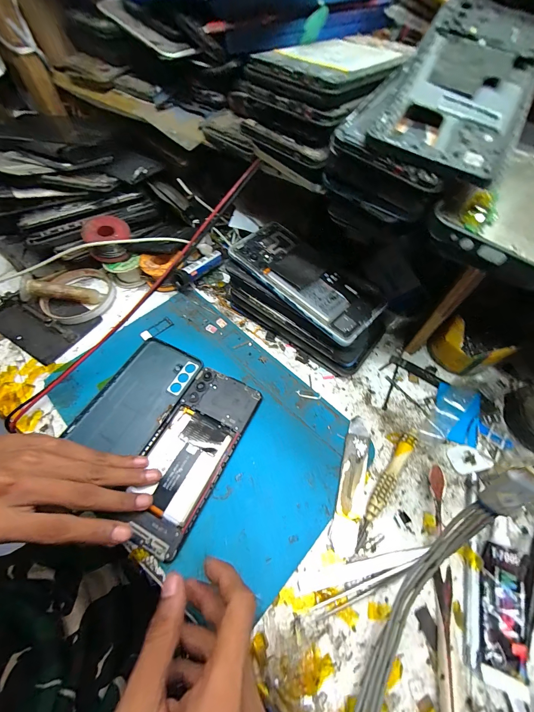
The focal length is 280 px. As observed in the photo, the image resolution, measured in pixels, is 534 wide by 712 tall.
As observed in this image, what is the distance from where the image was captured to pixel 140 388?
298 mm

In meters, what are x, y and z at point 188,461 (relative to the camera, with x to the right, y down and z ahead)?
(-0.070, 0.094, 0.252)

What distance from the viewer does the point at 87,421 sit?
276mm

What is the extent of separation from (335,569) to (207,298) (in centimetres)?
31.3

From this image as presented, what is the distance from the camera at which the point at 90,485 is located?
0.21m

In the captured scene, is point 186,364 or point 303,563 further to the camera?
point 186,364

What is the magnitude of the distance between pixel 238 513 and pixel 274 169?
0.30 m

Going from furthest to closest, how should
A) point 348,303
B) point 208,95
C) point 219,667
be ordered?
1. point 208,95
2. point 348,303
3. point 219,667

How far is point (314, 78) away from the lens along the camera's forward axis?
0.564ft

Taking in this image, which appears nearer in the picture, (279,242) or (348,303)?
(348,303)

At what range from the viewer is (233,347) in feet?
1.07

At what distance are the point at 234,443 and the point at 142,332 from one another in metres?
0.17

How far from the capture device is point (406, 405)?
0.968 feet

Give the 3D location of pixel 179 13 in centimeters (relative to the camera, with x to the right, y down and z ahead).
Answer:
(-8.5, -33.3, 27.3)

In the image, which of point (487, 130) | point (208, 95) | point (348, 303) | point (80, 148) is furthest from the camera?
point (80, 148)

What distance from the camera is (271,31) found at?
0.721 feet

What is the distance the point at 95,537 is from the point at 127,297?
280mm

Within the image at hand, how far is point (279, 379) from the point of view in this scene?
12.06 inches

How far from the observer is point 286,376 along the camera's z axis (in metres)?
0.31

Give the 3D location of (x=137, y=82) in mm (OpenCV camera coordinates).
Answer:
(-152, -321, 331)

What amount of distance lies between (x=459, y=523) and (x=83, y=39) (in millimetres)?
640

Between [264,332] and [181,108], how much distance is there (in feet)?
0.88

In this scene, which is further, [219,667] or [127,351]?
[127,351]
